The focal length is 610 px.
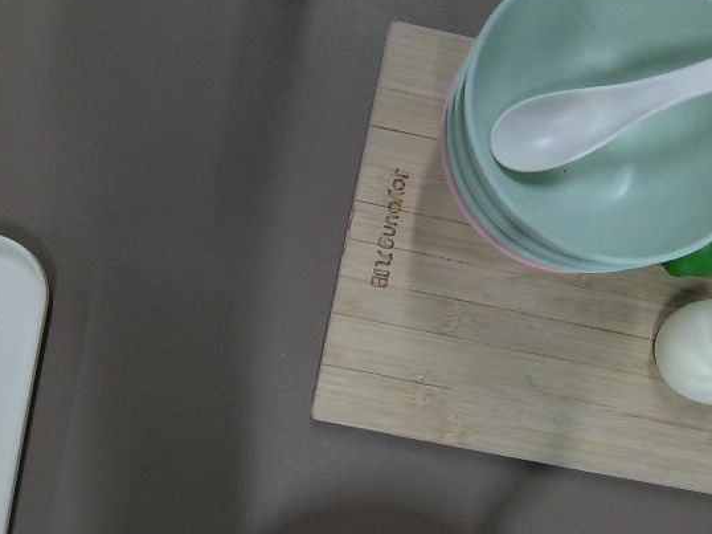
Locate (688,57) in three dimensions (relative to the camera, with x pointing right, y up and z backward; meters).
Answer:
(0.156, 0.098, -0.288)

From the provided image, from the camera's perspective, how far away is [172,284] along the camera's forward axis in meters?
0.369

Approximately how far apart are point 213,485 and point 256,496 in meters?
0.026

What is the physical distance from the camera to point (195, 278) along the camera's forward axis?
0.370m

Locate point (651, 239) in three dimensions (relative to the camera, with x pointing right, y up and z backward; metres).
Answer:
(0.132, 0.012, -0.273)

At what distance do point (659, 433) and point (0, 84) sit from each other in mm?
447

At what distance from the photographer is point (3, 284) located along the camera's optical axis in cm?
36.3

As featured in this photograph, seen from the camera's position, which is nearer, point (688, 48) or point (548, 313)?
point (688, 48)

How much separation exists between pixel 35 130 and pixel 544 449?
1.178 ft

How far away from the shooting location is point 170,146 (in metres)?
0.370

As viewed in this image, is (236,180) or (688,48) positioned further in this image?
(236,180)

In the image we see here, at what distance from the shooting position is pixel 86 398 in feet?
1.204

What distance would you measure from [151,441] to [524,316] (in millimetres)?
237

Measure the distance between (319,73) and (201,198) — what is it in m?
0.104

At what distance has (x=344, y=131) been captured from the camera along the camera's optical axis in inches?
14.72

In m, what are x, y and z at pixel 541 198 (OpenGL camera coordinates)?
(0.091, 0.034, -0.302)

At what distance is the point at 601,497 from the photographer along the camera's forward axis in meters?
0.379

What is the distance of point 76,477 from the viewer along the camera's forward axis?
14.41 inches

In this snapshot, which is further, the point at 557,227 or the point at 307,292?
the point at 307,292

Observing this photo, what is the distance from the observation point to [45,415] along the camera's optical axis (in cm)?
36.6

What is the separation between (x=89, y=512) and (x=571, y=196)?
330 millimetres
